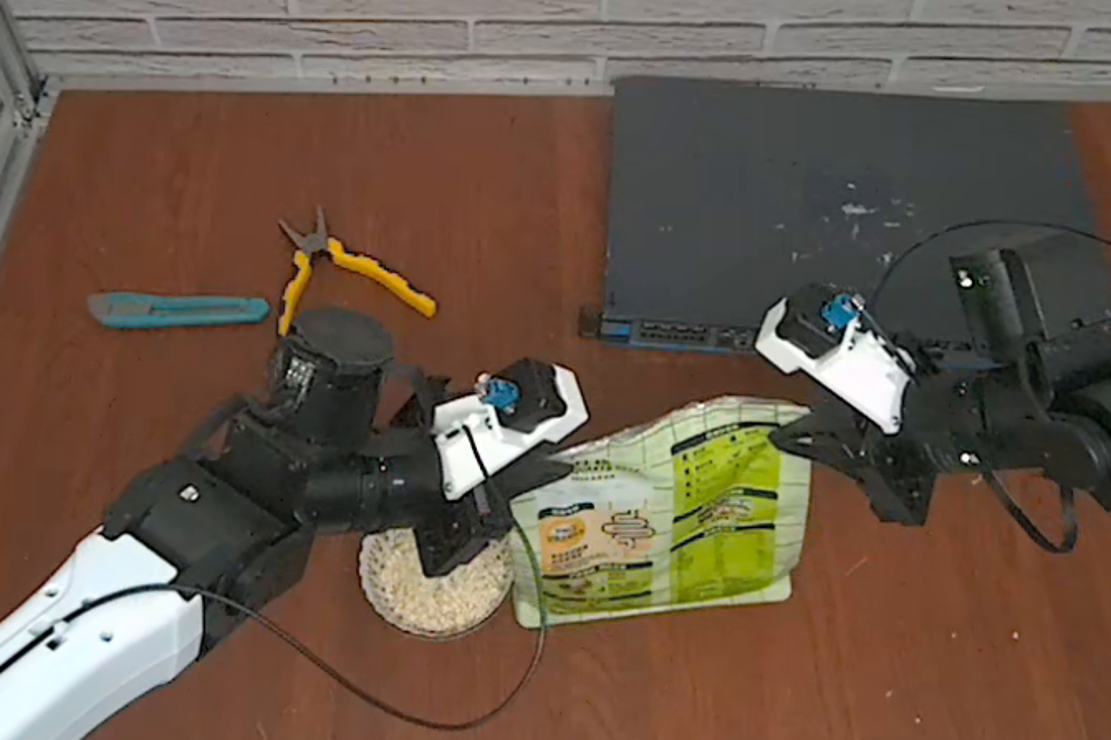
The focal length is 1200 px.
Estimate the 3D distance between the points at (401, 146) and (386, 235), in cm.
11.1
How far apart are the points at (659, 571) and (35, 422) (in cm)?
53.1
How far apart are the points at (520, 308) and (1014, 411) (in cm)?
49.3
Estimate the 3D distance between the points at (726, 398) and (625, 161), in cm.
40.5
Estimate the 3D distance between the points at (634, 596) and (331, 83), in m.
0.653
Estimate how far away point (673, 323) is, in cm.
101.9
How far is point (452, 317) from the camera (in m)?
1.059
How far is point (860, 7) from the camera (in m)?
1.191
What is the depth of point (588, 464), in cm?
75.1
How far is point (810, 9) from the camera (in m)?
1.193
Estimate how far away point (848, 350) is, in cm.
66.9
